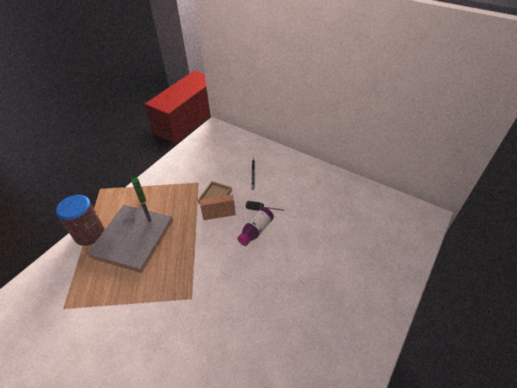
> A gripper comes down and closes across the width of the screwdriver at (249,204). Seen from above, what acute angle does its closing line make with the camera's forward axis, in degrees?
12
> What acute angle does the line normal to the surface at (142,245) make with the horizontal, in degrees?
90
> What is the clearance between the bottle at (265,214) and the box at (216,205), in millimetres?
52
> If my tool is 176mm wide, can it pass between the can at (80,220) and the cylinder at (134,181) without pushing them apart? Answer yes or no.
No
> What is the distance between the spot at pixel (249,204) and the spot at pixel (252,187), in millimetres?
74
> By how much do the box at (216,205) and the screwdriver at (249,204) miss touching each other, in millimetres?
28
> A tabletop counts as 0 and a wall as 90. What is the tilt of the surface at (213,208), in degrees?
89
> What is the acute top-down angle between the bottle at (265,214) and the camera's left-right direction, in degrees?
55
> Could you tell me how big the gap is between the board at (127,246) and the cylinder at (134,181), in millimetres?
31
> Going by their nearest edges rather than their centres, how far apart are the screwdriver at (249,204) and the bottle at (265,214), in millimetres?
8
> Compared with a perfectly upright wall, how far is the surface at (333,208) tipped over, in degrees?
90
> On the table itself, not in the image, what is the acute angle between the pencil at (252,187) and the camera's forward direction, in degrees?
1
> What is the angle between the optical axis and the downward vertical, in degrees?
42
